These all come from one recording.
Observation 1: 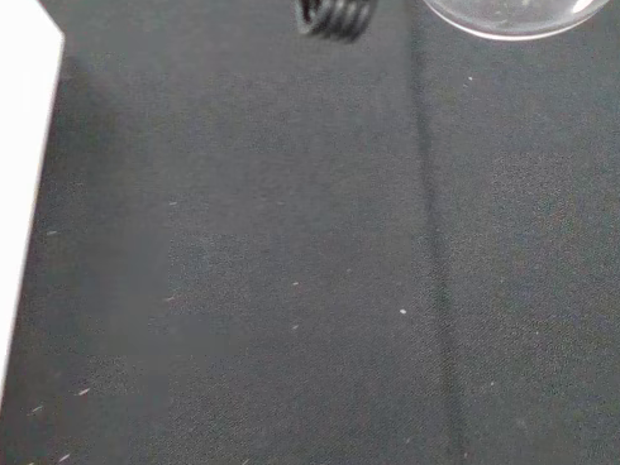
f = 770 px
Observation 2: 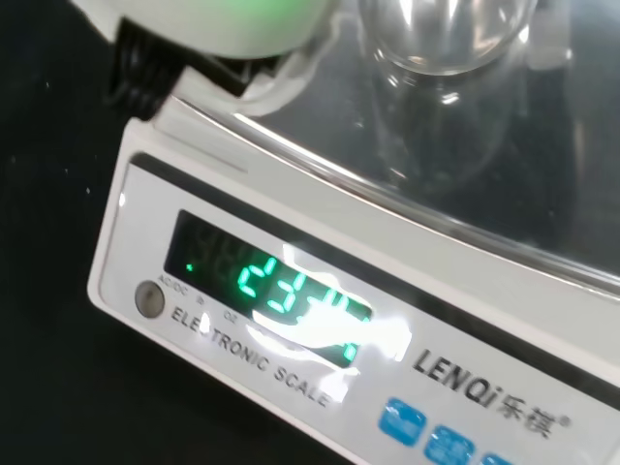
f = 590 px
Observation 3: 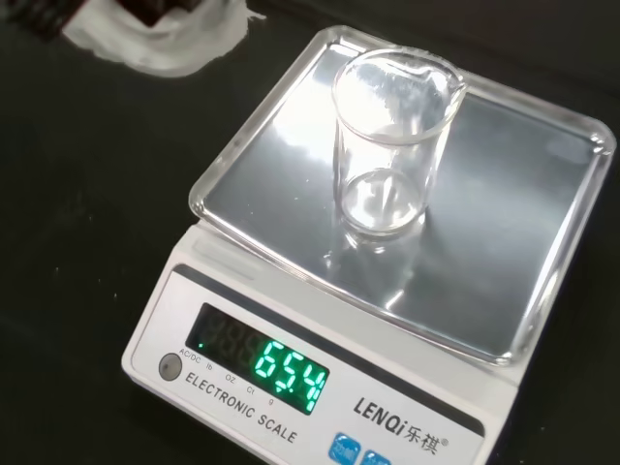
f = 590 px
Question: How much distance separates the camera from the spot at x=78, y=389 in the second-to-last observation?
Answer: ~0.246 m.

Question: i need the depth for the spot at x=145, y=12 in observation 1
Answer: ~0.342 m.

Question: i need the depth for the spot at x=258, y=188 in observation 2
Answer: ~0.195 m.

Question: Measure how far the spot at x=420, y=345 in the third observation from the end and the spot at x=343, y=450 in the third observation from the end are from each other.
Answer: ~0.044 m.

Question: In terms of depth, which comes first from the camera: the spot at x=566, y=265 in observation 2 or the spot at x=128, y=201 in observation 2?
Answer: The spot at x=566, y=265 in observation 2.

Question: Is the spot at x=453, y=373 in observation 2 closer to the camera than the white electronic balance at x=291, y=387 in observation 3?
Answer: Yes.

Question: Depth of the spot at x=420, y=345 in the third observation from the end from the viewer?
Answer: ~0.267 m.

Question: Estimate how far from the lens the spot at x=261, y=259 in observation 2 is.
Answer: ~0.199 m.

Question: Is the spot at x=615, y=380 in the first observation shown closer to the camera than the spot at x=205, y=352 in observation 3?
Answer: Yes.

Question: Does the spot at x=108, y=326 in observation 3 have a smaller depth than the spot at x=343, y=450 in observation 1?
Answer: No.

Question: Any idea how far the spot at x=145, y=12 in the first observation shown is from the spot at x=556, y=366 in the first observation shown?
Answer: ~0.225 m.

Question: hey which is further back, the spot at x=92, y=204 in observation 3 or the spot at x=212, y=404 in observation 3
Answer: The spot at x=92, y=204 in observation 3.

